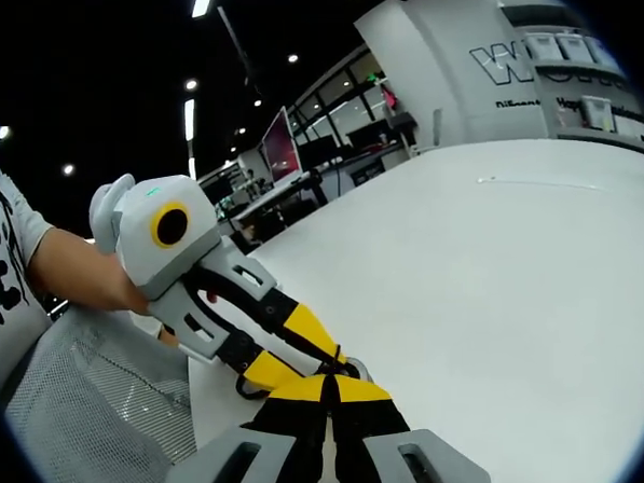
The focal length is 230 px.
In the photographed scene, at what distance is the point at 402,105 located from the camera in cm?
187.6

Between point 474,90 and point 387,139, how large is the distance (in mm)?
1143

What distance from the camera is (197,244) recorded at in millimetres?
139

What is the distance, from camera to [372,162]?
1.872 m

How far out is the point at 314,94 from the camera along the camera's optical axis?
328.1 cm

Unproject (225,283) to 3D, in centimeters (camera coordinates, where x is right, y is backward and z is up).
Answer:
(-7.1, -15.6, -2.9)

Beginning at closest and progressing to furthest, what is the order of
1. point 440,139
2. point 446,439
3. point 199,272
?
point 446,439 → point 199,272 → point 440,139

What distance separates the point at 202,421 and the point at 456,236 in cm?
33.9

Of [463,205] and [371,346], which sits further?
[463,205]

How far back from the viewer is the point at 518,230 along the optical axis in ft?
0.609

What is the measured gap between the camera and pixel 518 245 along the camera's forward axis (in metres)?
0.168

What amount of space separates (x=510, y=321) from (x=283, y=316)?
15.9 centimetres

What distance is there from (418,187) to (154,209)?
0.489 metres

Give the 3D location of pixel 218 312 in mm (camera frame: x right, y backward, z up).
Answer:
(-177, -346, -116)

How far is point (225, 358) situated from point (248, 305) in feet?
0.142

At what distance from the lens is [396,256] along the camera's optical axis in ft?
0.856

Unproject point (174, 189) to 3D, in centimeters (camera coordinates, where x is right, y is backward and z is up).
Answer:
(-9.0, -11.6, 3.4)

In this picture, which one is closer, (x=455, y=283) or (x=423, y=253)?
(x=455, y=283)

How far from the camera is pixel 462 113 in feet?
4.342

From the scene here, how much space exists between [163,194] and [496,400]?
0.225 m

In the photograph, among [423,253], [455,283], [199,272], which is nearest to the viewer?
[199,272]

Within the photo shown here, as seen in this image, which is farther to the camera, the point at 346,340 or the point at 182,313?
the point at 346,340

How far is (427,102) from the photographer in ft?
5.156
